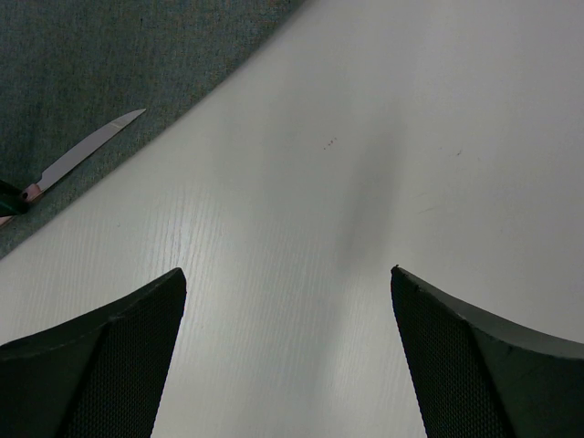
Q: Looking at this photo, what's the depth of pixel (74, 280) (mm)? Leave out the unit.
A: 321
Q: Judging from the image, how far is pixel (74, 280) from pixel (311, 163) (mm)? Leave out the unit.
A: 238
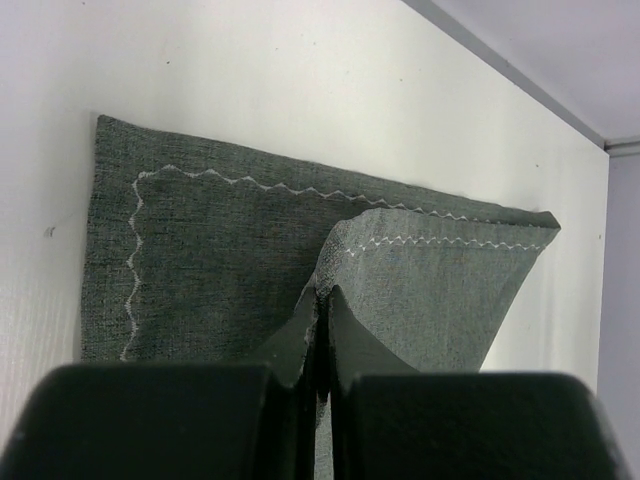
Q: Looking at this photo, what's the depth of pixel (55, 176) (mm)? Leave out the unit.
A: 166
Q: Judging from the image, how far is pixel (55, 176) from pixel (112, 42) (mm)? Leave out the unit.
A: 68
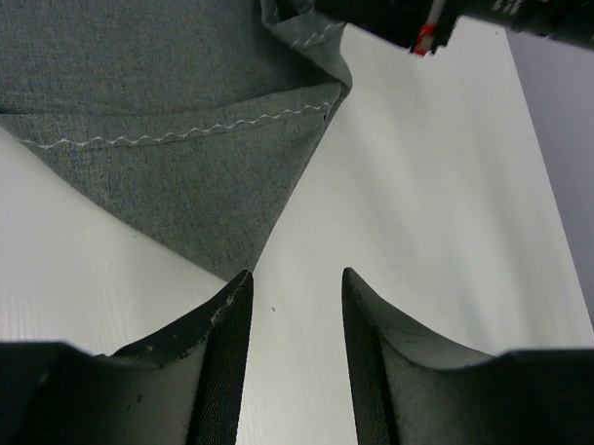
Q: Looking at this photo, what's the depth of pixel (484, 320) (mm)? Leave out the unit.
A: 491
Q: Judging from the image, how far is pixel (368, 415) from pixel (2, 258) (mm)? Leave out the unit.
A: 278
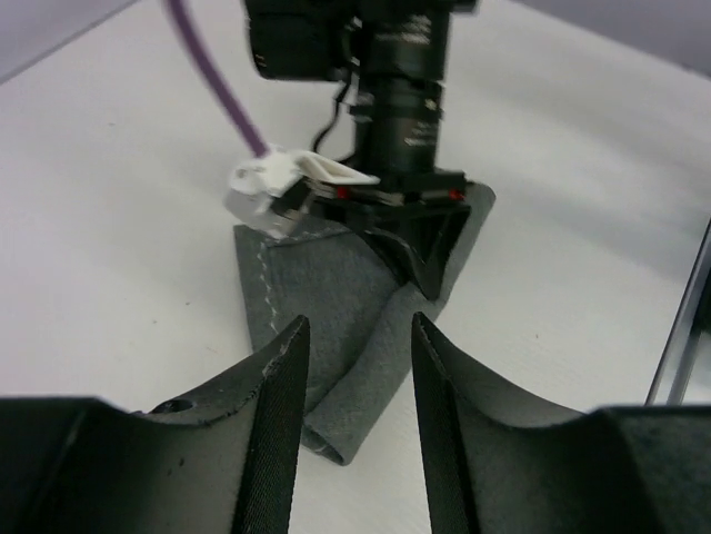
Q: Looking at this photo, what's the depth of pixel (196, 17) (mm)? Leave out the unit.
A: 539
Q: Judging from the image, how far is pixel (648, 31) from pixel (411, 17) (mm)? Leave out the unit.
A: 496
